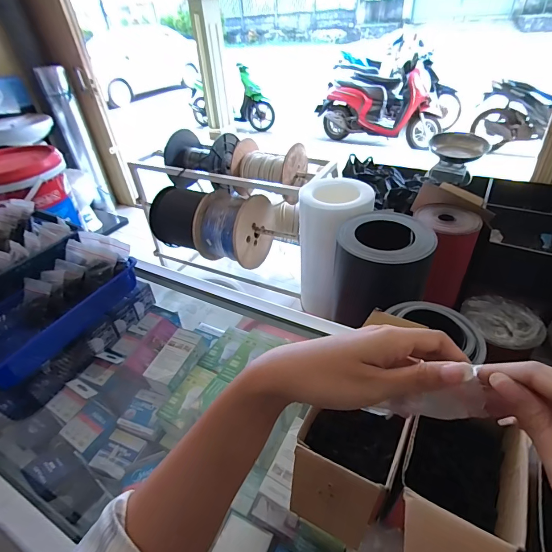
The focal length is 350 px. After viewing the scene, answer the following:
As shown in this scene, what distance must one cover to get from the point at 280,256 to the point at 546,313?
157.3 cm

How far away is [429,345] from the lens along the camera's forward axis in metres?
0.23

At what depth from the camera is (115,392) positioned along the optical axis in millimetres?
592

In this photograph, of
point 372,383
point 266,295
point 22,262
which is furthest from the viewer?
point 266,295

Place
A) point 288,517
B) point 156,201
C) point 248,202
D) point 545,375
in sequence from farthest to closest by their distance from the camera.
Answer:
point 156,201, point 248,202, point 288,517, point 545,375

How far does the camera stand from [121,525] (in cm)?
22.9

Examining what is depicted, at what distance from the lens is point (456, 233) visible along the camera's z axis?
1134mm

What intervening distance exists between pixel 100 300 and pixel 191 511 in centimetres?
41.1

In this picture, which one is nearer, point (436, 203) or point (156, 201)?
point (436, 203)

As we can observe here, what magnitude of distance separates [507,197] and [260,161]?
1378 mm

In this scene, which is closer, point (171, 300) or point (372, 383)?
point (372, 383)

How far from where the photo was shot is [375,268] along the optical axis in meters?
0.79

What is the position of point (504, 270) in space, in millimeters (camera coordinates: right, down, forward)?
(961, -22, 1455)

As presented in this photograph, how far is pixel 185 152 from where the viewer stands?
1791mm

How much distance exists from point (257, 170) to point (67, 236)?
3.641 ft

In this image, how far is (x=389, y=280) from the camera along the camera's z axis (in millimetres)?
806

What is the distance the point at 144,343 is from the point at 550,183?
6.912ft

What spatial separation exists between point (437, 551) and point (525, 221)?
5.491 ft

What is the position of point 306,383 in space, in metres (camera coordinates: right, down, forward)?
(0.019, 0.066, 0.214)

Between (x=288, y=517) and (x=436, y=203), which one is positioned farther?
(x=436, y=203)

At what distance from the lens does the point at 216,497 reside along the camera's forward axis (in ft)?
0.76

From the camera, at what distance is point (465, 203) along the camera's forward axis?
4.030 feet

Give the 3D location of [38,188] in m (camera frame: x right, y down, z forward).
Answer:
(-0.788, -0.291, 1.149)
